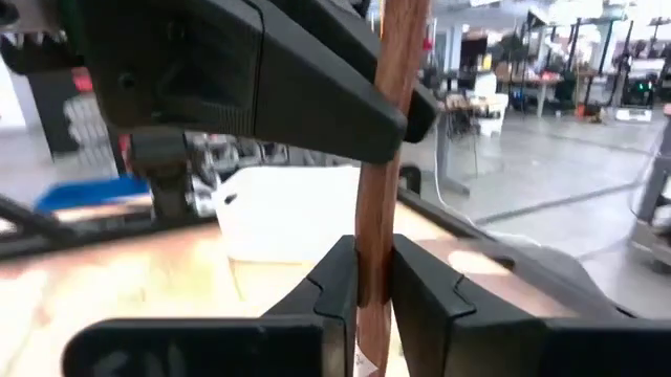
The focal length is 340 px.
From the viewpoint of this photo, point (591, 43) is 4.5 metres away.
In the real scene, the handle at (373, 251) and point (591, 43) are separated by 5.9 metres, point to point.
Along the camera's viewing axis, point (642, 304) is 1.6 metres out.
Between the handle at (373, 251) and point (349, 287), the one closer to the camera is point (349, 287).
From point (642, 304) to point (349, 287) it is 2.1 metres.
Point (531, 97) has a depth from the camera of 5.0 metres.
